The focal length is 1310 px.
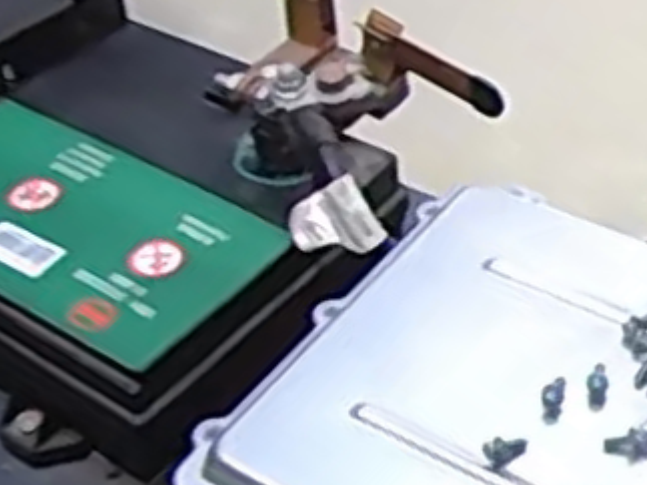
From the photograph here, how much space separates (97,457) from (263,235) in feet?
0.394

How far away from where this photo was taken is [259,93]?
648 mm

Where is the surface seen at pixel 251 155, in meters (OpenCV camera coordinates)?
(-0.034, -0.041, 0.622)

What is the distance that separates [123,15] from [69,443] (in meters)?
0.256

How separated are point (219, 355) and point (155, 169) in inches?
4.38

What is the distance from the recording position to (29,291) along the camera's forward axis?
57.6 centimetres

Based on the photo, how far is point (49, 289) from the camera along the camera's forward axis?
1.886ft

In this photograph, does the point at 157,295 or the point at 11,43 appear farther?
the point at 11,43

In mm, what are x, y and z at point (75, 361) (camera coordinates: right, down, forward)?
(-103, 49, 555)

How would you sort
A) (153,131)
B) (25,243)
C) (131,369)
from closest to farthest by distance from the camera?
1. (131,369)
2. (25,243)
3. (153,131)

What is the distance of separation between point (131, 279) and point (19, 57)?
181mm

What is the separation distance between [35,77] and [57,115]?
31 mm

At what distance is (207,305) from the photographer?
1.848ft

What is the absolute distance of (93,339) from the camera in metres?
0.545

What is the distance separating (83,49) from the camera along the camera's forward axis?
0.713m

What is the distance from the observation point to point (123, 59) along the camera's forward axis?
70.9 centimetres

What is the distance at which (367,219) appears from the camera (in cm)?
57.1

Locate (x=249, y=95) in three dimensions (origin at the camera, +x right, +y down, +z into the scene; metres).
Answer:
(-0.037, -0.074, 0.653)

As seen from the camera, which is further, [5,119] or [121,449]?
[5,119]

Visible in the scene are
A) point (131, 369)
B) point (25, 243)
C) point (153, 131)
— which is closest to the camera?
point (131, 369)

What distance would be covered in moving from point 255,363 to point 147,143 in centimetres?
13.3

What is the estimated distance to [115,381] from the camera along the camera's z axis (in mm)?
540

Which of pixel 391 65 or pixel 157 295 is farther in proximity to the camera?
pixel 391 65
